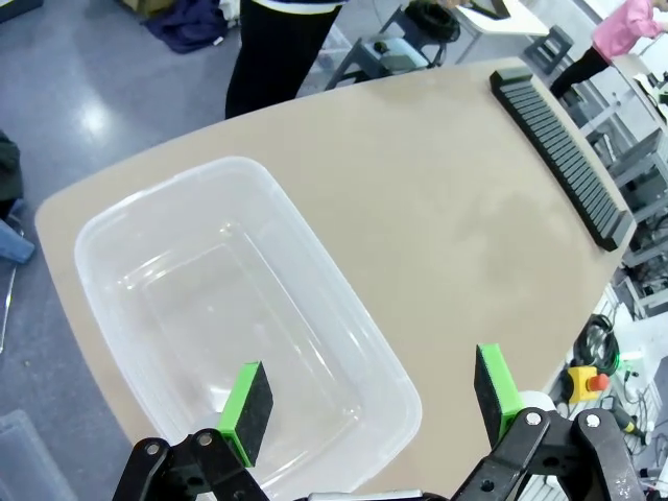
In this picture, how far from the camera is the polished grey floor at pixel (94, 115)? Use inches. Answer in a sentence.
The z-distance from the camera to the polished grey floor at pixel (94, 115) is 55.6 in.

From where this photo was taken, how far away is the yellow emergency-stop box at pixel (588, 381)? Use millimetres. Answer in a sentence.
Relative to the camera, the yellow emergency-stop box at pixel (588, 381) sits at a depth of 656 mm.

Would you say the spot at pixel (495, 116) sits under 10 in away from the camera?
no

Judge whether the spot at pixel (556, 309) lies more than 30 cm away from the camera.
yes

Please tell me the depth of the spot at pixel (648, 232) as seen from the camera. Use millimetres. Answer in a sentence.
The range from the camera to the spot at pixel (648, 232) is 2078 mm.

